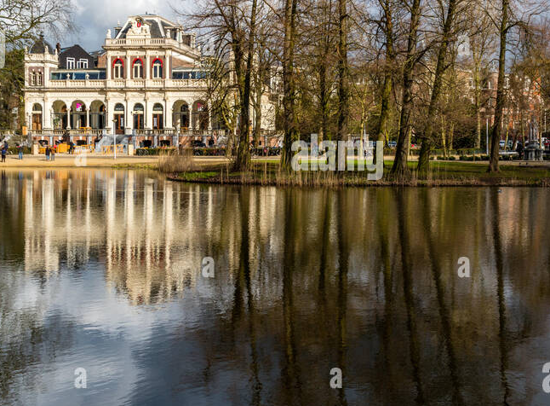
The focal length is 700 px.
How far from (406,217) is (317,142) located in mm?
33218

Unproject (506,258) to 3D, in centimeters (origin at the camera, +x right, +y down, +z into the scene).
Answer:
(483, 117, 1418)

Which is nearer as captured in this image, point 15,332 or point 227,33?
point 15,332

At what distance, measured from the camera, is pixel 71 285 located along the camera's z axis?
476 inches

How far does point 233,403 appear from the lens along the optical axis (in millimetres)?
6665

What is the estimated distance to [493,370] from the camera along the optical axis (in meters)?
7.41

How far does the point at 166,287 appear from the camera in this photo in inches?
470

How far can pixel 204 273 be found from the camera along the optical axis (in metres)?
13.0

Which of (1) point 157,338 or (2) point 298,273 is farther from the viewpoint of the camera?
(2) point 298,273

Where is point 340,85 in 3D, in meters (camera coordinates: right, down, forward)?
(3.13, -5.60, 33.05)

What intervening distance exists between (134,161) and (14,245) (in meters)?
41.0

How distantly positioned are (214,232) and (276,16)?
18.5m

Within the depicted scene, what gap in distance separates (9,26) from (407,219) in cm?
2470

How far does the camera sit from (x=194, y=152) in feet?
213

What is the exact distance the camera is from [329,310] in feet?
32.9

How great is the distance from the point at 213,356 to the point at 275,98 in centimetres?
2805

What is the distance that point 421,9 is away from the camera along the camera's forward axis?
33.8 metres

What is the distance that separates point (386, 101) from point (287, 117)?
512cm

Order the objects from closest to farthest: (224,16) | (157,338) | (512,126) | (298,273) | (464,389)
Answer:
(464,389) < (157,338) < (298,273) < (224,16) < (512,126)

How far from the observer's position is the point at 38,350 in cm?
847

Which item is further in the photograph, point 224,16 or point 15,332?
point 224,16

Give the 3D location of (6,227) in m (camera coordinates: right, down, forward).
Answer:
(-7.05, 0.64, 19.11)

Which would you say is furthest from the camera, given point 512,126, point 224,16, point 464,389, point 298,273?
point 512,126
